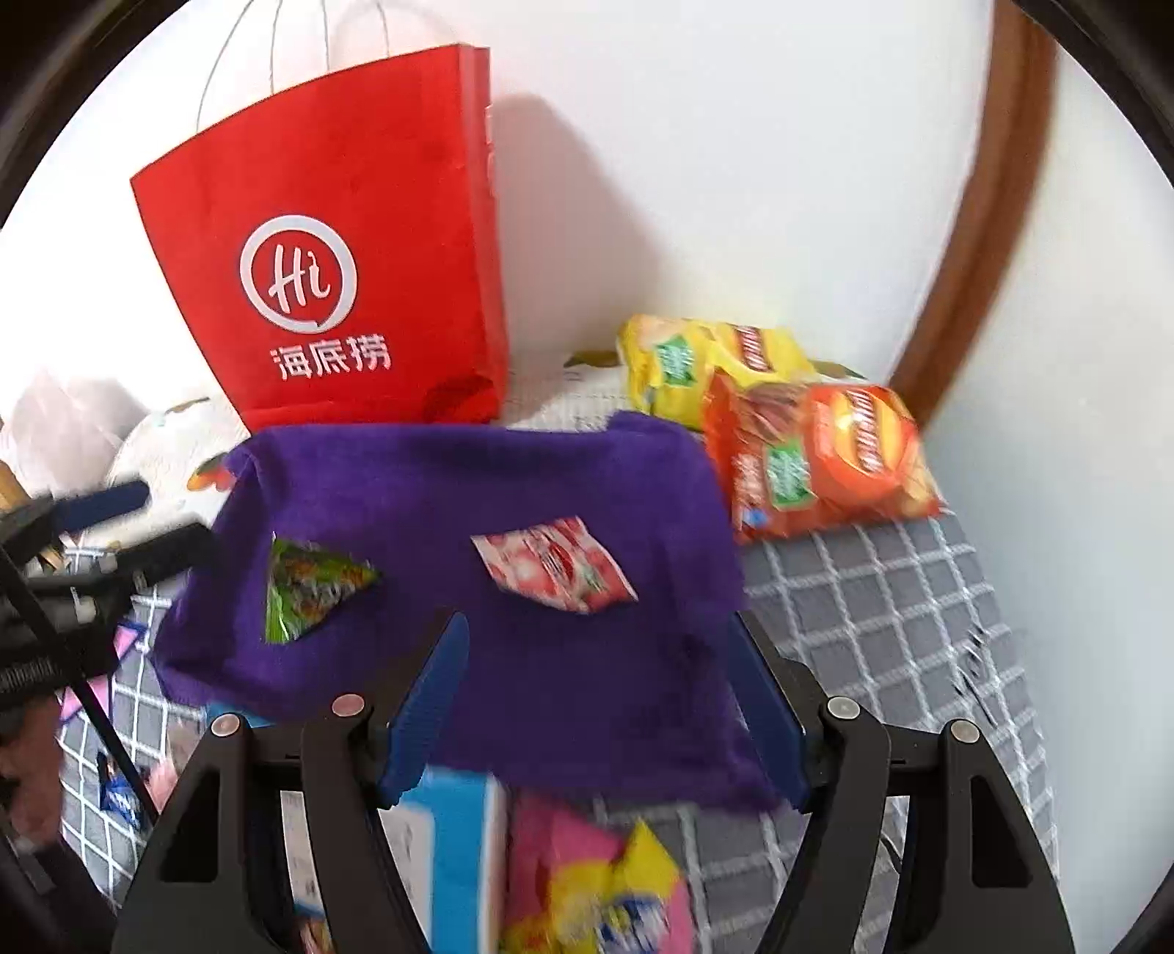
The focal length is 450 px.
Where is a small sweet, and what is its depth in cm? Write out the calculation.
Pixel: (556, 564)
Edges: (545, 524), (562, 609)
Size in the image = √((562 - 545)² + (609 - 524)²) = 87 px
True size ≈ 5.1 cm
Distance = focal length · true size / size in the image = 450 · 5.1 / 87 = 26.4 cm
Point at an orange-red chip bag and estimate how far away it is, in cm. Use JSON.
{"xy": [805, 459], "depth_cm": 27.2}
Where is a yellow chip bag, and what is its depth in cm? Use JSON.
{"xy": [670, 356], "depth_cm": 32.0}
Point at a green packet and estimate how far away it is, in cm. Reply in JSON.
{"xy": [312, 577], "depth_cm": 20.7}
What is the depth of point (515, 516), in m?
0.286
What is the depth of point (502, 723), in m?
0.209
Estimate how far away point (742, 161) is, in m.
0.280
